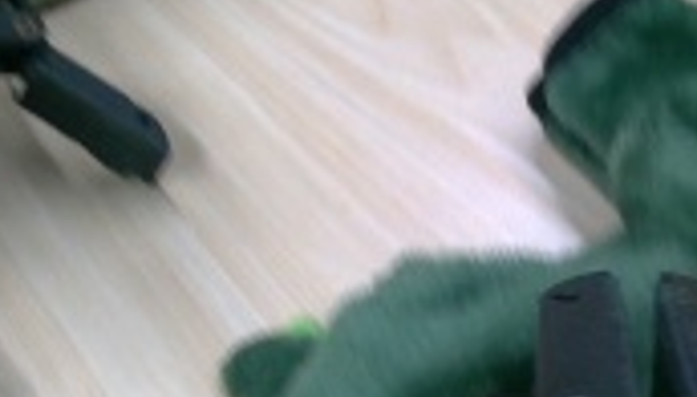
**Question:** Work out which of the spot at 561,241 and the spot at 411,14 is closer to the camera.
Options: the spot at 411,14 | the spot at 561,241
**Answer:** the spot at 561,241

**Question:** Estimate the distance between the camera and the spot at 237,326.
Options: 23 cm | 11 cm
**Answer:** 23 cm

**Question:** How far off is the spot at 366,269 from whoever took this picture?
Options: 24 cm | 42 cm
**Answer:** 24 cm

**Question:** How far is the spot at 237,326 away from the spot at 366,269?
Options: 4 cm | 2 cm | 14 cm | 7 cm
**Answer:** 4 cm

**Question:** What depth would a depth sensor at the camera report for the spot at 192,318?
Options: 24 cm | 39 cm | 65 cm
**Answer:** 24 cm

